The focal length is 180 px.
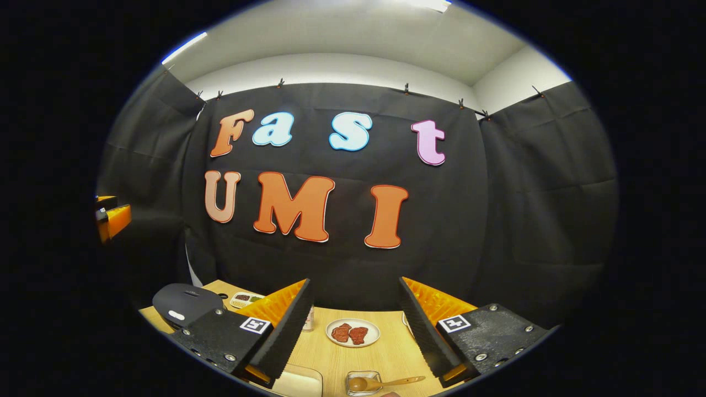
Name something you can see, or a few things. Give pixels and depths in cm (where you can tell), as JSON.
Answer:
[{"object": "plate", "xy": [353, 332], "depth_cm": 46.7}, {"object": "small clear dish", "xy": [352, 374]}]

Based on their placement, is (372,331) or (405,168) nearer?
(372,331)

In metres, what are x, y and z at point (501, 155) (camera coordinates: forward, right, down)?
(0.694, 0.805, -0.290)

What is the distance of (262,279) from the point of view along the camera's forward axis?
68.8cm

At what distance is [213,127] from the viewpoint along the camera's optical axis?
2.364 feet

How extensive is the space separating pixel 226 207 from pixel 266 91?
2.587 ft

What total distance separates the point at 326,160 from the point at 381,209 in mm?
335

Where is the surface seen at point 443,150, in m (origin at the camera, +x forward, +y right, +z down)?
(0.777, 0.441, -0.293)

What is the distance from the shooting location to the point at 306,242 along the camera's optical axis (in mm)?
713

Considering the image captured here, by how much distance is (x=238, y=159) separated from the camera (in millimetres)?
718

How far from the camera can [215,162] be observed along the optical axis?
0.71 meters

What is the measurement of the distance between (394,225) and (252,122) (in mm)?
931

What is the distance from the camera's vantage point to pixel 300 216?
0.72 meters

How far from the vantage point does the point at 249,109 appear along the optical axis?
0.74m

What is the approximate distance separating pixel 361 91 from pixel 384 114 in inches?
8.36

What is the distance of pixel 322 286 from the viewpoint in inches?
27.62

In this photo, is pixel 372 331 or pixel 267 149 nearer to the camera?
pixel 372 331
